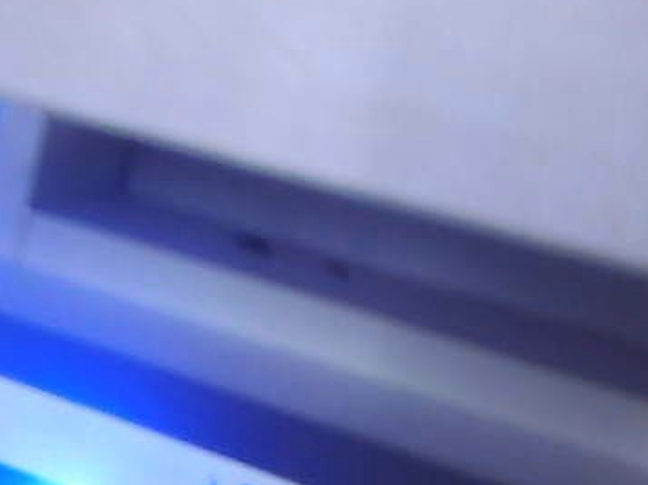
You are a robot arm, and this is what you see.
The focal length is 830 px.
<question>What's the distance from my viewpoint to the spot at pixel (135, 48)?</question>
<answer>I'd say 15.3 centimeters.</answer>
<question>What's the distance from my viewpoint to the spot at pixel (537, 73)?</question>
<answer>I'd say 13.6 centimeters.</answer>
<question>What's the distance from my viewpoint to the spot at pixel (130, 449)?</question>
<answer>I'd say 17.6 centimeters.</answer>
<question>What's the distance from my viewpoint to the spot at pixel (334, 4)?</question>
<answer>I'd say 14.3 centimeters.</answer>
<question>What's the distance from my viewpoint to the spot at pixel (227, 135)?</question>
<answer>I'd say 15.1 centimeters.</answer>
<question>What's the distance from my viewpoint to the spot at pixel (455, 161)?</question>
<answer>I'd say 14.1 centimeters.</answer>
